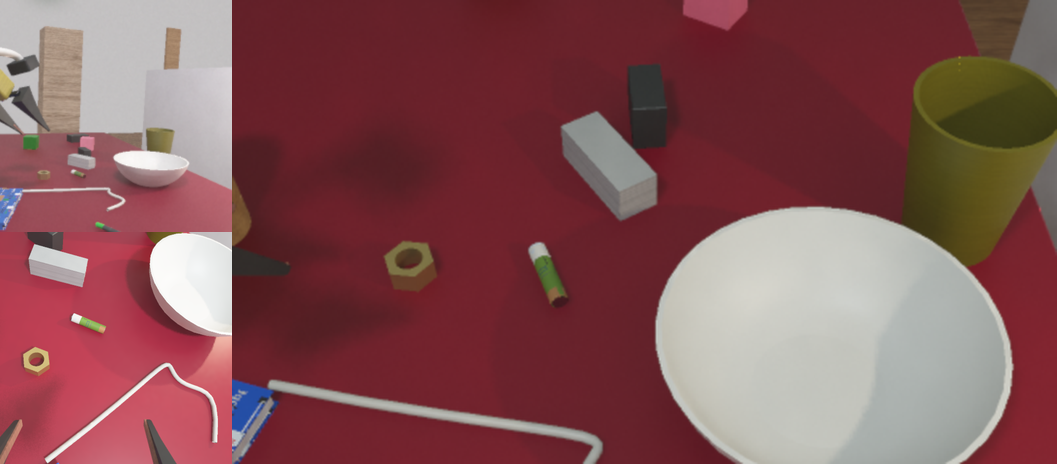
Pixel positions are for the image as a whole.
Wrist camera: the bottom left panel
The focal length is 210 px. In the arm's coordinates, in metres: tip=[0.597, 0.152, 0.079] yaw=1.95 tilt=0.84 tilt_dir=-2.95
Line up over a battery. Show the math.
Battery: pixel (88, 323)
Going straight down, the gripper lands at: (68, 437)
Error right in the picture ≈ 0.015 m
Error up in the picture ≈ 0.133 m
Picture right, in the arm's axes = (cos(yaw), sin(yaw)) = (cos(1.95), sin(1.95)) = (-0.370, 0.929)
Picture up, in the arm's axes = (-sin(yaw), cos(yaw)) = (-0.929, -0.370)
Move = error right × picture right + error up × picture up = 0.015 × (-0.370, 0.929) + 0.133 × (-0.929, -0.370) = (-0.129, -0.035) m
New position = tip + move = (0.597, 0.152) + (-0.129, -0.035) = (0.468, 0.117) m
Length of the move = √((-0.129)² + (-0.035)²) = 0.134 m
Already lined up (within 0.02 m)? 0.134 ≥ 0.02, so no
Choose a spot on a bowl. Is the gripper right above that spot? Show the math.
Bowl: pixel (205, 286)
Going straight down, the gripper lands at: (68, 437)
Error right in the picture ≈ 0.206 m
Error up in the picture ≈ 0.232 m
Picture right, in the arm's axes = (cos(yaw), sin(yaw)) = (cos(1.95), sin(1.95)) = (-0.370, 0.929)
Picture up, in the arm's axes = (-sin(yaw), cos(yaw)) = (-0.929, -0.370)
Move = error right × picture right + error up × picture up = 0.206 × (-0.370, 0.929) + 0.232 × (-0.929, -0.370) = (-0.292, 0.106) m
New position = tip + move = (0.597, 0.152) + (-0.292, 0.106) = (0.305, 0.258) m
Length of the move = √((-0.292)² + 0.106²) = 0.311 m
Lined up (within 0.02 m)? 0.311 ≥ 0.02, so no
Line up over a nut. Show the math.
Nut: pixel (34, 354)
Going straight down, the gripper lands at: (68, 437)
Error right in the picture ≈ -0.043 m
Error up in the picture ≈ 0.085 m
Picture right, in the arm's axes = (cos(yaw), sin(yaw)) = (cos(1.95), sin(1.95)) = (-0.370, 0.929)
Picture up, in the arm's axes = (-sin(yaw), cos(yaw)) = (-0.929, -0.370)
Move = error right × picture right + error up × picture up = -0.043 × (-0.370, 0.929) + 0.085 × (-0.929, -0.370) = (-0.063, -0.071) m
New position = tip + move = (0.597, 0.152) + (-0.063, -0.071) = (0.534, 0.081) m
Length of the move = √((-0.063)² + (-0.071)²) = 0.095 m
Already lined up (within 0.02 m)? 0.095 ≥ 0.02, so no
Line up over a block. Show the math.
Block: pixel (58, 265)
Going straight down, the gripper lands at: (68, 437)
Error right in the picture ≈ -0.029 m
Error up in the picture ≈ 0.203 m
Picture right, in the arm's axes = (cos(yaw), sin(yaw)) = (cos(1.95), sin(1.95)) = (-0.370, 0.929)
Picture up, in the arm's axes = (-sin(yaw), cos(yaw)) = (-0.929, -0.370)
Move = error right × picture right + error up × picture up = -0.029 × (-0.370, 0.929) + 0.203 × (-0.929, -0.370) = (-0.178, -0.102) m
New position = tip + move = (0.597, 0.152) + (-0.178, -0.102) = (0.419, 0.050) m
Length of the move = √((-0.178)² + (-0.102)²) = 0.205 m
Already lined up (within 0.02 m)? 0.205 ≥ 0.02, so no
